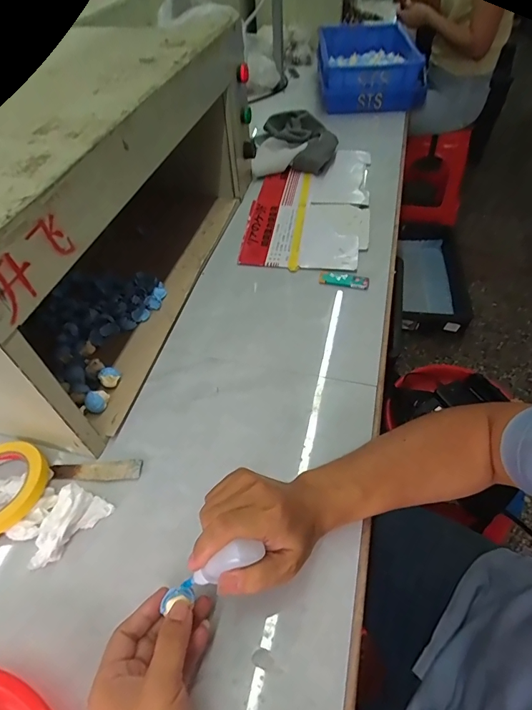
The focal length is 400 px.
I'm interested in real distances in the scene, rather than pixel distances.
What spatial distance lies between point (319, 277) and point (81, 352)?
1.236 ft

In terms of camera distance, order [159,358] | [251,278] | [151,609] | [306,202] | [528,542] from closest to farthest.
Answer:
[151,609], [159,358], [251,278], [306,202], [528,542]

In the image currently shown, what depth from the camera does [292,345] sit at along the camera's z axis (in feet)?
1.870

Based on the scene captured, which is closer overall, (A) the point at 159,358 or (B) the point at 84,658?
(B) the point at 84,658

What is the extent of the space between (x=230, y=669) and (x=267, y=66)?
4.260 ft

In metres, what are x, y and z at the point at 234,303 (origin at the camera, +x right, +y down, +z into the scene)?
(-0.049, -0.079, 0.617)

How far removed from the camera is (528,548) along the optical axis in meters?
1.040

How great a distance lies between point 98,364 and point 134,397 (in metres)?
0.065

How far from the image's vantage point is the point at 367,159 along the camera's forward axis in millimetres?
873

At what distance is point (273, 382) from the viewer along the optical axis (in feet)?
1.767

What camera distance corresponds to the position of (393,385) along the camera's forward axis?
0.818 meters

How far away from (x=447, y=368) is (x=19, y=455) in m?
0.750

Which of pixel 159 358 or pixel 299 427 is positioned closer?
pixel 299 427

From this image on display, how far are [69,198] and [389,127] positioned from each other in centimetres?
77.3

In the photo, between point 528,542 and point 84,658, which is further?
point 528,542

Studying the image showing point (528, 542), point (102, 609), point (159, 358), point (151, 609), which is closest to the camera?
point (151, 609)

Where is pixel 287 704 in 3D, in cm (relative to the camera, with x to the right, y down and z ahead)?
(1.8, 29.4, 33.6)

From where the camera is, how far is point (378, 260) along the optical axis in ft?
2.147

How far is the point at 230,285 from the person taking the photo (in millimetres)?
642

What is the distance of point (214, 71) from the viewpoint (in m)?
0.584

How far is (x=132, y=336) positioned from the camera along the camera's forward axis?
1.927ft

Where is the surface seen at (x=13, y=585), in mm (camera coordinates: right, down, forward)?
(-247, 226, 392)

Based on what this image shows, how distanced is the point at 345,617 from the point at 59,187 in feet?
1.519
